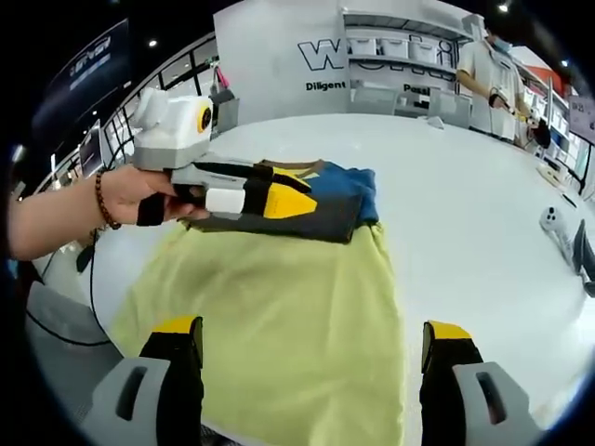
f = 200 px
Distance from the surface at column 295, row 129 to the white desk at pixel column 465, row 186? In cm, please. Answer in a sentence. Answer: The surface at column 295, row 129 lies at a distance from the white desk at pixel column 465, row 186 of about 63.2 cm.
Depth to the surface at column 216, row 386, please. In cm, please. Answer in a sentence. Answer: Relative to the camera, the surface at column 216, row 386 sits at a depth of 12.0 cm.
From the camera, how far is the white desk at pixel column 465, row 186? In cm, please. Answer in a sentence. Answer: The photo places the white desk at pixel column 465, row 186 at a depth of 29.9 cm.
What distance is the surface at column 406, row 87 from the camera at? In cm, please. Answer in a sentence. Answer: By my estimate, the surface at column 406, row 87 is 181.9 cm from the camera.
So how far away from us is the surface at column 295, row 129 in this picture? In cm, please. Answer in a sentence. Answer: In camera coordinates, the surface at column 295, row 129 has a depth of 70.1 cm.
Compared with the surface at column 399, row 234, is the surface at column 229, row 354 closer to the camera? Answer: yep
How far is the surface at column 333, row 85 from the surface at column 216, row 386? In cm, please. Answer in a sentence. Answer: Between the surface at column 333, row 85 and the surface at column 216, row 386, the distance is 286.0 cm.
